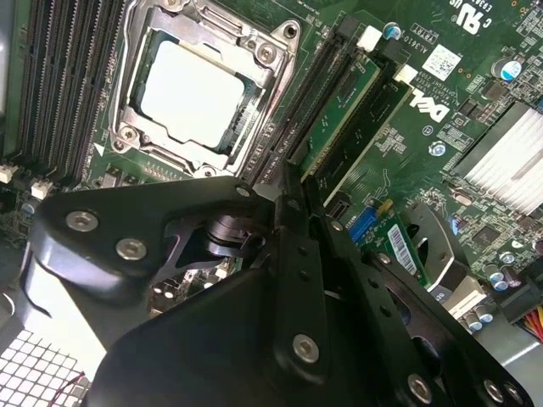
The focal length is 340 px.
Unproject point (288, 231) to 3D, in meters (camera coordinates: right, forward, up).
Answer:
(0.006, 0.104, -0.010)

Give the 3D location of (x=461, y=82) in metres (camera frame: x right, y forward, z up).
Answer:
(0.089, 0.155, 0.055)

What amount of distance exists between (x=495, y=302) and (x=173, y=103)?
22.9cm

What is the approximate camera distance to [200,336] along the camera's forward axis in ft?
0.217

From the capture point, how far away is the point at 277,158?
0.181m

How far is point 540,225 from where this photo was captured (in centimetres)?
18.8

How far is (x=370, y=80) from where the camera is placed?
0.450 feet

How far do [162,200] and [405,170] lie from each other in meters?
0.135

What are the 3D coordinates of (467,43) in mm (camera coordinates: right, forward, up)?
(87, 146, 69)

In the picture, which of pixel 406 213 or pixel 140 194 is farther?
pixel 406 213

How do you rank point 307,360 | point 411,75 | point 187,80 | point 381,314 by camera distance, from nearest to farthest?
point 307,360 < point 381,314 < point 411,75 < point 187,80

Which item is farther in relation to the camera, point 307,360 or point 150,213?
point 150,213

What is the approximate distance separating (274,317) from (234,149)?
0.121 m

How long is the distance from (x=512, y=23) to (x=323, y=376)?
0.535ft

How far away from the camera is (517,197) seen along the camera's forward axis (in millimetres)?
168

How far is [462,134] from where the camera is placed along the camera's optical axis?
16.7 centimetres

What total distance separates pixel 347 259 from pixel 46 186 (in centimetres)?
17.4

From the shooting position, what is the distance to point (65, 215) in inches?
2.87

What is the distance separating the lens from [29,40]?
0.160m

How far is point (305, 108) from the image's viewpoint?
0.165 metres

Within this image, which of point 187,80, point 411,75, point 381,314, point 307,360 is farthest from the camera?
point 187,80

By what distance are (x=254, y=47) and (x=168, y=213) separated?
9.6 centimetres

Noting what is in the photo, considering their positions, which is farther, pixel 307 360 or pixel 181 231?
pixel 181 231
